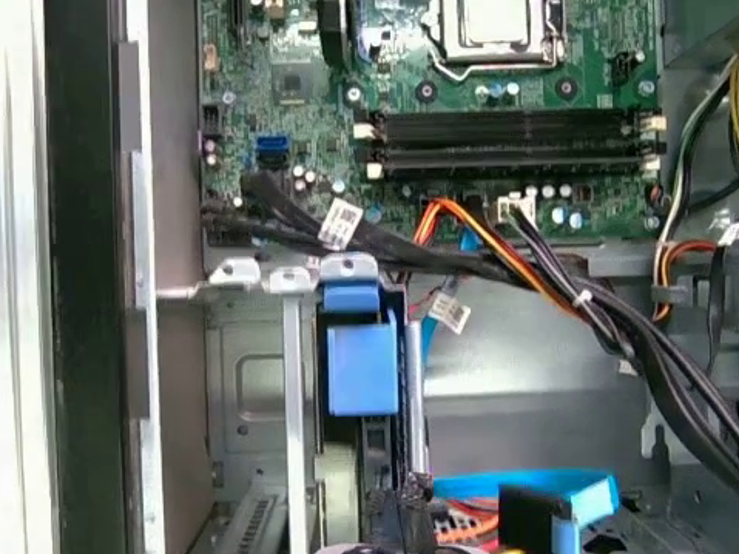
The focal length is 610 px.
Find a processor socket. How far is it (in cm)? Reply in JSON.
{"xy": [485, 20], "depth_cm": 32.0}
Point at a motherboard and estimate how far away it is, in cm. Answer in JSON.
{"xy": [409, 51], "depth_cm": 32.4}
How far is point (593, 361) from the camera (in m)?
0.342
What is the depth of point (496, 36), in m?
0.319
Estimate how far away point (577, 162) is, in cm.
29.5
